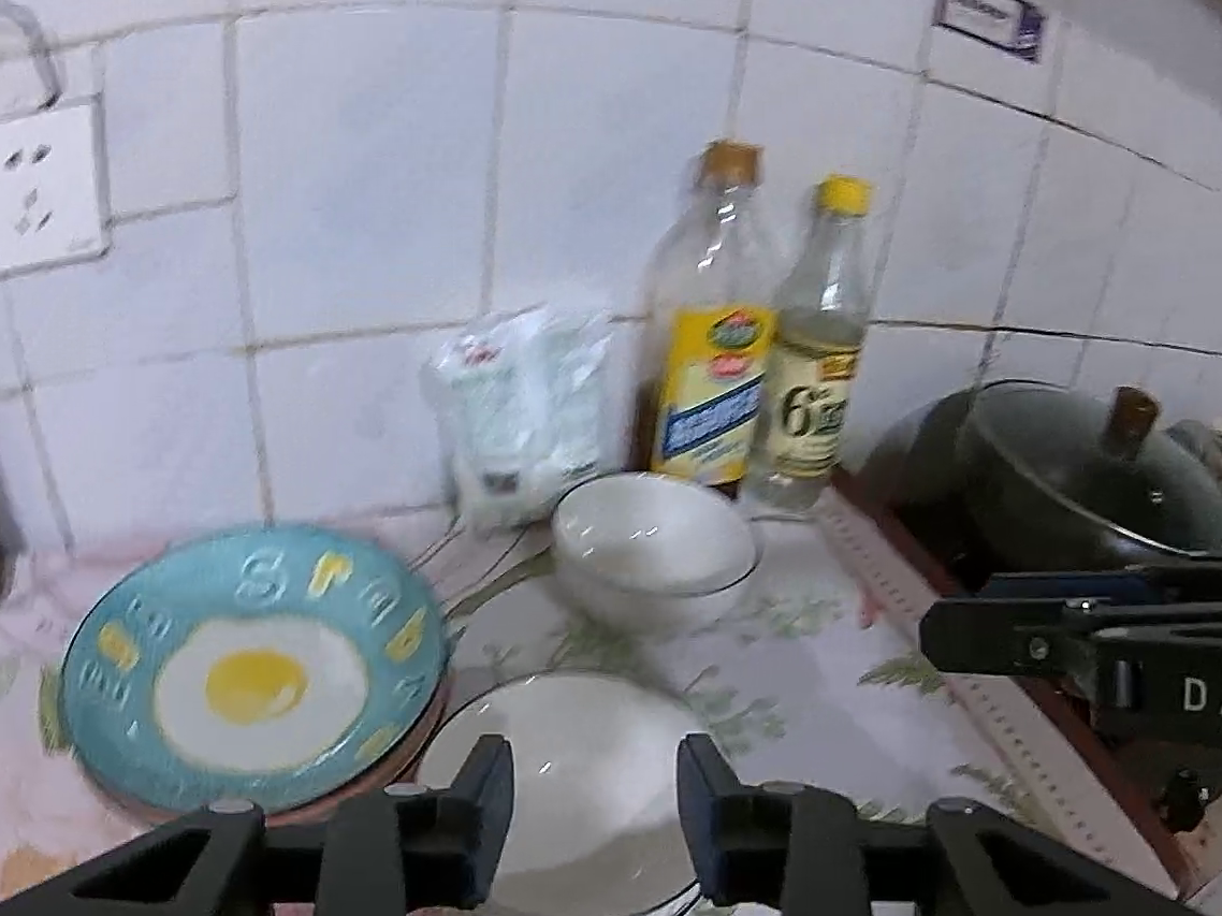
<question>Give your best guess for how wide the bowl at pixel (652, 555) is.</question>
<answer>4.7 inches</answer>
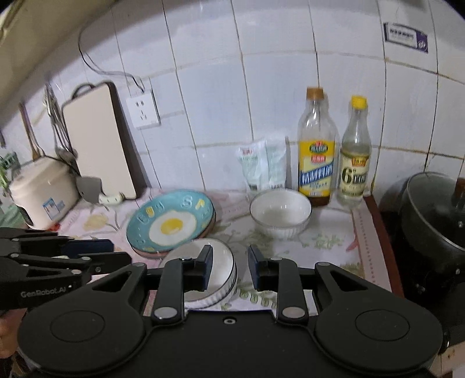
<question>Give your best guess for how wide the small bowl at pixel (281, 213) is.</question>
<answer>4.5 inches</answer>
